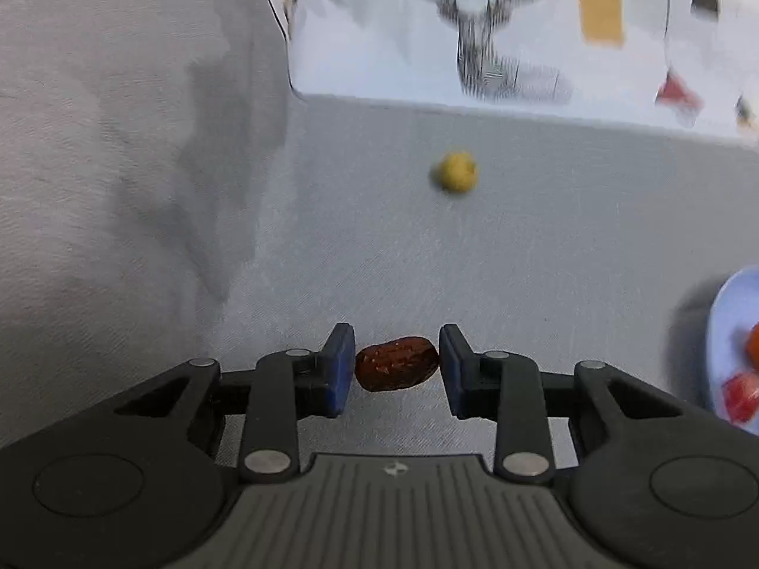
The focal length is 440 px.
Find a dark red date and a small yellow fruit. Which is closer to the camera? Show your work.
Dark red date: pixel (397, 362), depth ≈ 13.8 cm
Small yellow fruit: pixel (456, 172), depth ≈ 29.3 cm
Depths: 13.8 < 29.3
Answer: dark red date
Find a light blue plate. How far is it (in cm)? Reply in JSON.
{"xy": [736, 306], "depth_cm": 24.2}
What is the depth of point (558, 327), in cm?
24.0
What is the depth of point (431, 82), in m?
0.397
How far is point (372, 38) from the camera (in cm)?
41.9
